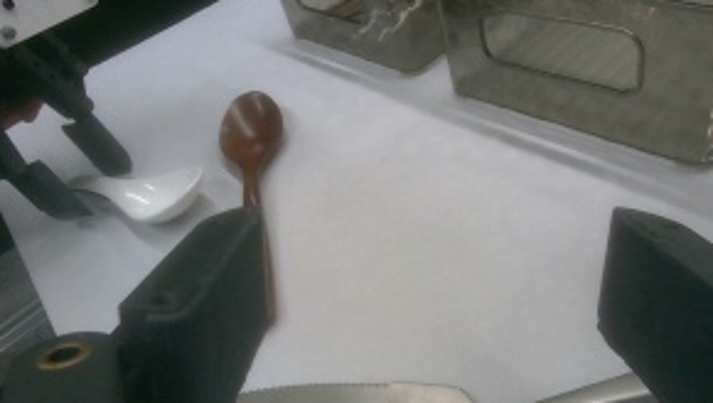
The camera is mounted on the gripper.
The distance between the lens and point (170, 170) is 34.6 cm.
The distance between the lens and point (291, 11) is 42.2 cm.
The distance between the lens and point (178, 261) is 8.1 cm.
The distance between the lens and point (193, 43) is 49.3 cm.
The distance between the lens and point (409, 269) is 23.5 cm.
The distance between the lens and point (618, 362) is 17.9 cm.
